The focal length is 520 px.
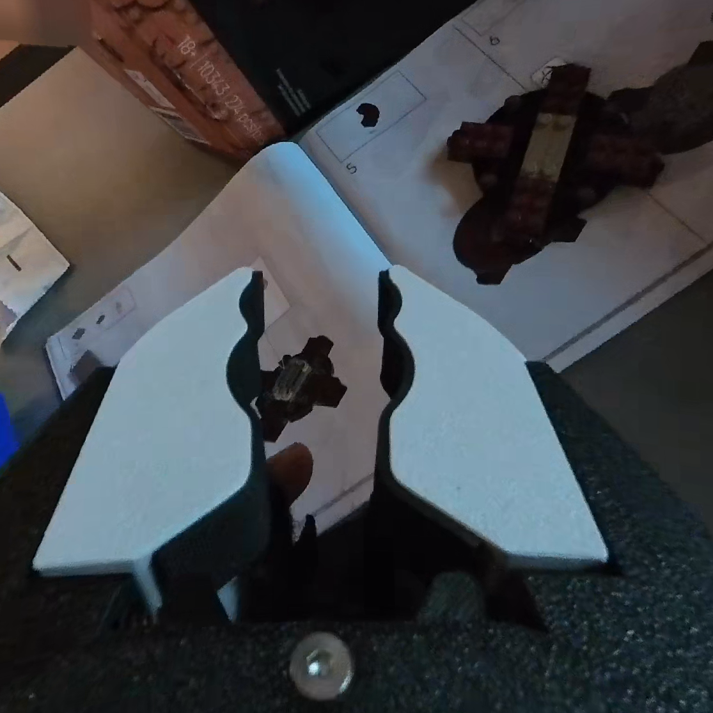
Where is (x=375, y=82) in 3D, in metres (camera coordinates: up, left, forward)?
(0.148, -0.010, 0.265)

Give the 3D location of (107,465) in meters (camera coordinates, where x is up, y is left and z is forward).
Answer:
(-0.015, 0.037, 0.075)

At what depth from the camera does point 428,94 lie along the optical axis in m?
0.255

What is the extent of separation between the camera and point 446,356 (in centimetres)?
9.7

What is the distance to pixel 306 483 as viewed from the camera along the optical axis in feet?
0.777

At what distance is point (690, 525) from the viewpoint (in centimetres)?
7.1

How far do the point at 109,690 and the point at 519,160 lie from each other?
0.239 meters

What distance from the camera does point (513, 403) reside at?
8.8 cm

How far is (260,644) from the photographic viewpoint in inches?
2.12

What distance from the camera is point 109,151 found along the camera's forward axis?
31.7 centimetres

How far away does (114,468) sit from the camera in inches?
2.93

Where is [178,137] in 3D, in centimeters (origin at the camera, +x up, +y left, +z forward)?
(13.8, 11.1, 30.2)

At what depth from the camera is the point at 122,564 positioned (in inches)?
2.51
